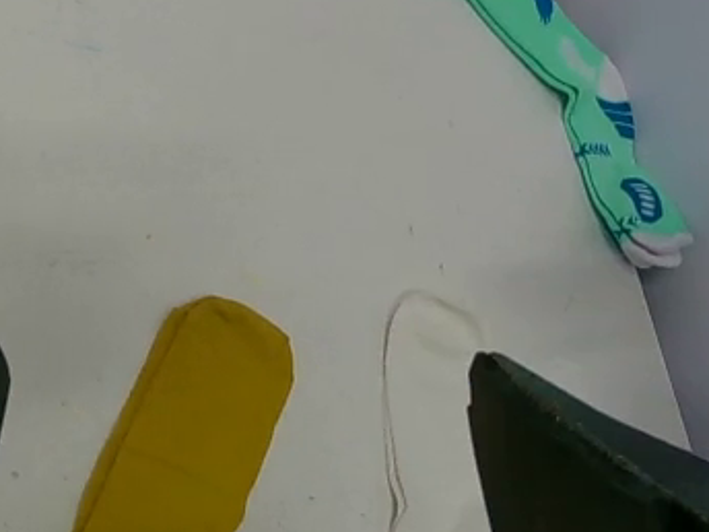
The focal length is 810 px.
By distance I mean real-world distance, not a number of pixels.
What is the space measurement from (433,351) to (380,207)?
0.11 meters

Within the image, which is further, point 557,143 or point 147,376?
point 557,143

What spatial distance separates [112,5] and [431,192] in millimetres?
273

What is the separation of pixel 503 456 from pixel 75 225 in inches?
13.77

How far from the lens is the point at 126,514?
1.297 ft

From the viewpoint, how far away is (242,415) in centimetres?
45.6

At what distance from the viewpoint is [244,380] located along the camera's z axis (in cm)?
46.3

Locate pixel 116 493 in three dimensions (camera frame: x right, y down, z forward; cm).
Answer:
(-12.0, 11.5, 39.5)

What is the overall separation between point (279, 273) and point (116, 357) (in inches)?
5.02

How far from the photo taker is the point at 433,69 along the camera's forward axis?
0.68m

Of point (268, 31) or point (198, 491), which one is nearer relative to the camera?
point (198, 491)

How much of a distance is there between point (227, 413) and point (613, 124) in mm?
531

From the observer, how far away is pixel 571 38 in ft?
2.63

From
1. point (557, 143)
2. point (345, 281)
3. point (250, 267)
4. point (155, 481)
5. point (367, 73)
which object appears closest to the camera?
point (155, 481)

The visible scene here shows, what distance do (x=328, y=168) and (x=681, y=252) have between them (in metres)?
0.41

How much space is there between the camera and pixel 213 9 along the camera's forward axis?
1.776 feet

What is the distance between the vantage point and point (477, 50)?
730 millimetres

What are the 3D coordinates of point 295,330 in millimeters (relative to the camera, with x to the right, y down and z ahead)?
(-37, 41, 507)

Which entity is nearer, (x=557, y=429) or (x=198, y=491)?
(x=557, y=429)

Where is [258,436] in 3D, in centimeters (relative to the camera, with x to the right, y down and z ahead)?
(-5.5, 9.8, 46.1)

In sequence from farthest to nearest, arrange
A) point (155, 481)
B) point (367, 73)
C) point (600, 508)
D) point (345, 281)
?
point (367, 73)
point (345, 281)
point (155, 481)
point (600, 508)

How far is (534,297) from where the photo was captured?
674mm

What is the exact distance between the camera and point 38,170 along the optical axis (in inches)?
16.71
